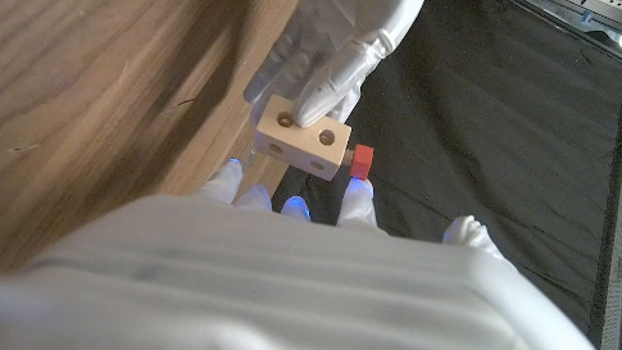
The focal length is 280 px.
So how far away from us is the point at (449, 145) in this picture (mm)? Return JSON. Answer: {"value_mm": 744}
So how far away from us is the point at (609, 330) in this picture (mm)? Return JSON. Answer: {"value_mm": 1118}
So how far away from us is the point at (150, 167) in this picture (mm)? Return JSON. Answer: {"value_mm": 240}
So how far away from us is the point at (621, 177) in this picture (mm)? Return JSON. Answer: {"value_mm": 739}
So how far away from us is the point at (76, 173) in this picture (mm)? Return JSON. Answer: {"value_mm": 180}
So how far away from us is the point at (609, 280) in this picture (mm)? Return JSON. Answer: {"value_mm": 661}
